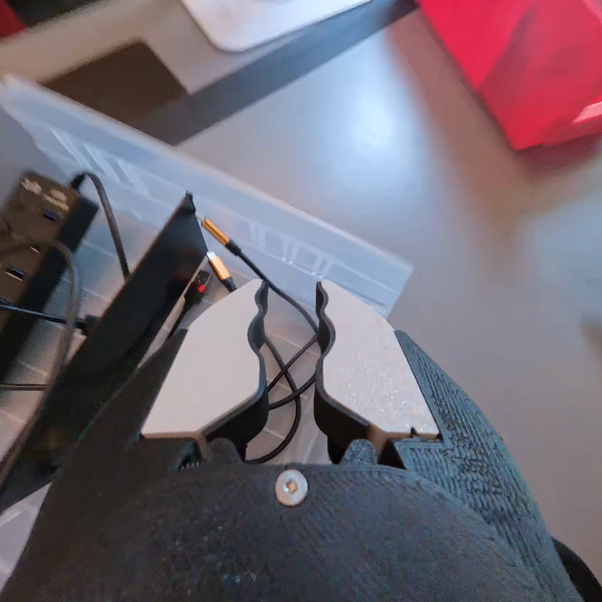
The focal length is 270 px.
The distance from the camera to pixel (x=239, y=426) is 69 millimeters.
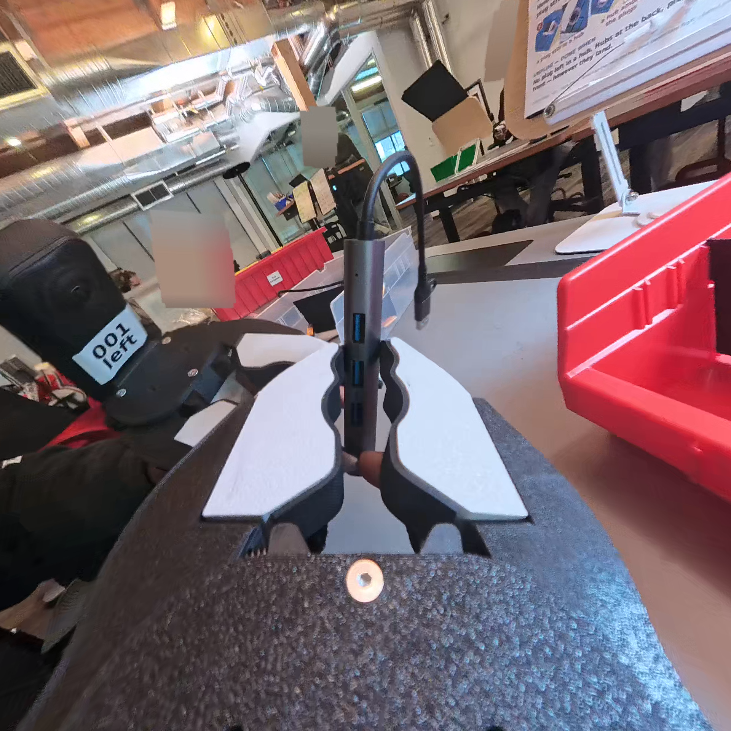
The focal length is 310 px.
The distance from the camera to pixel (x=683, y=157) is 2186 millimeters.
